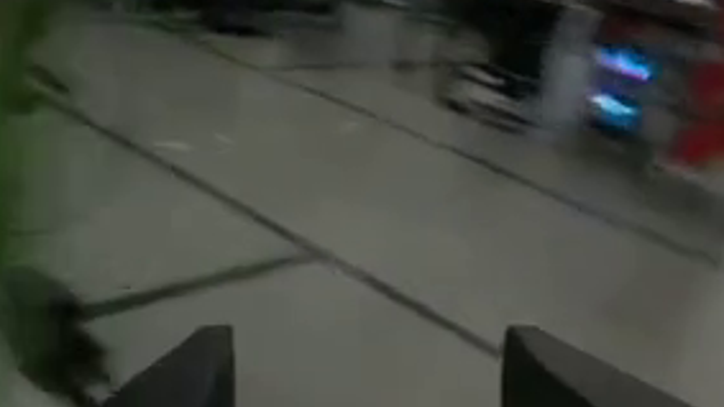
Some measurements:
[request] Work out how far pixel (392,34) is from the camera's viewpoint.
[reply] 5331mm.
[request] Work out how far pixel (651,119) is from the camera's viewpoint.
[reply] 4386mm.
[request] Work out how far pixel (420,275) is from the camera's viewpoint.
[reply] 2767mm.
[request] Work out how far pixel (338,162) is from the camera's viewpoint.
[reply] 3644mm.
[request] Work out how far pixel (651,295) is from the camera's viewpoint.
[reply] 3077mm.
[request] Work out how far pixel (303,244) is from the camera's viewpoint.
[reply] 2761mm.
